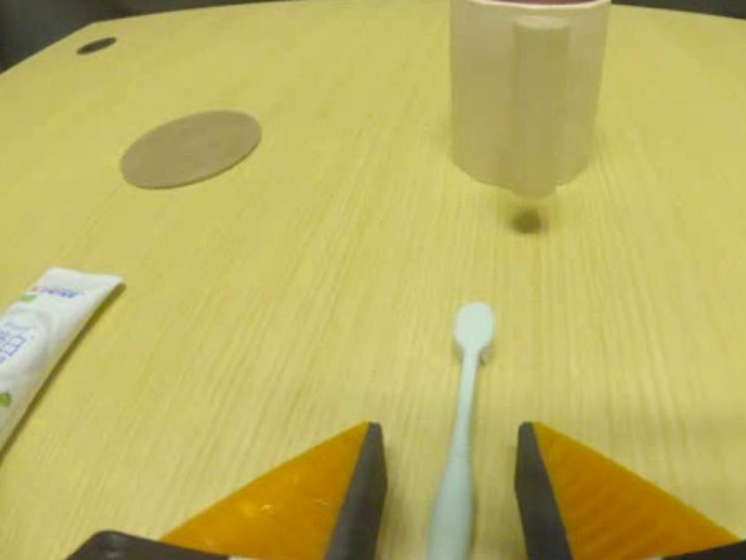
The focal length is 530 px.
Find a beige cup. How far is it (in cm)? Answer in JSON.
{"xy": [532, 20], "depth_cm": 19.3}
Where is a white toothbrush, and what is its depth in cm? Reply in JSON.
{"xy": [457, 490], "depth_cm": 13.3}
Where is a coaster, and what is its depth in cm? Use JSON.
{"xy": [205, 140], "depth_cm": 31.0}
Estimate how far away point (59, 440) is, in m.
0.139
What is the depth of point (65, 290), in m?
0.192
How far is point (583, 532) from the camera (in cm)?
9.1
